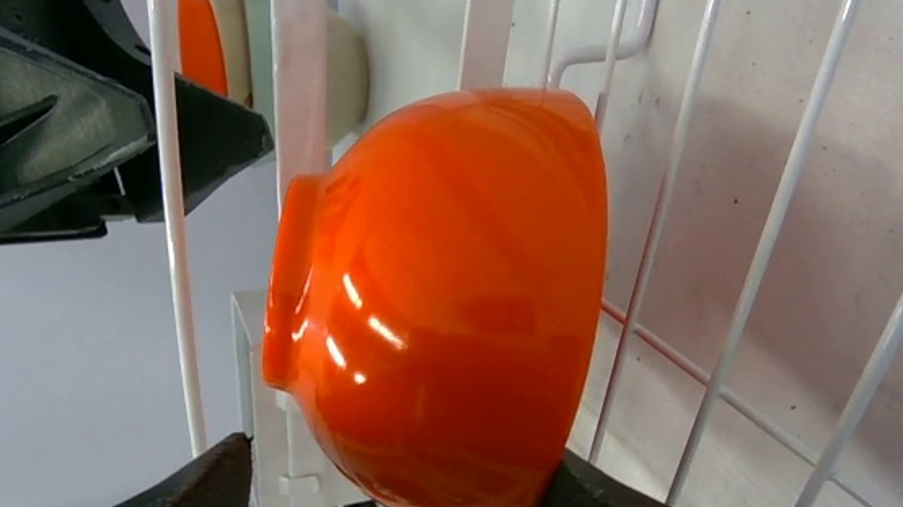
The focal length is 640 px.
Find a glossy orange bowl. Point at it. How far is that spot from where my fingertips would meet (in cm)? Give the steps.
Where the fingertips would meet: pixel (388, 426), depth ≈ 14.9 cm
Glossy orange bowl: pixel (440, 264), depth ≈ 10.3 cm
Forward = object depth - fingertip depth = 10.3 - 14.9 = -4.6 cm
Right of the fingertips ≈ 0.9 cm
Down from the fingertips ≈ -3.1 cm
Total distance = √(forward² + right² + down²) = √((-4.6)² + 0.9² + (-3.1)²) = 5.6 cm
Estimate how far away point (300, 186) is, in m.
0.125
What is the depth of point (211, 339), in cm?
68.1
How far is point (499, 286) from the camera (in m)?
0.102
